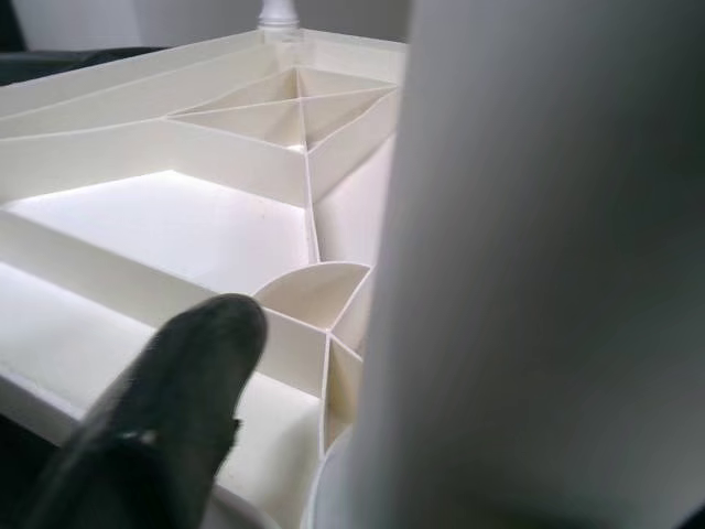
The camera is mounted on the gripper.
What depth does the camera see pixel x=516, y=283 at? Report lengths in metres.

0.050 metres

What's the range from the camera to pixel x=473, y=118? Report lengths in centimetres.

6.6 centimetres

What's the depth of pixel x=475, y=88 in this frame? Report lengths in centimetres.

6.5 centimetres

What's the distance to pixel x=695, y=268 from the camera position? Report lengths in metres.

0.048 metres

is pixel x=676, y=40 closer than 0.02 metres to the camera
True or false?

false

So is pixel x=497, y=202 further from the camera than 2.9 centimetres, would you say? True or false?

true

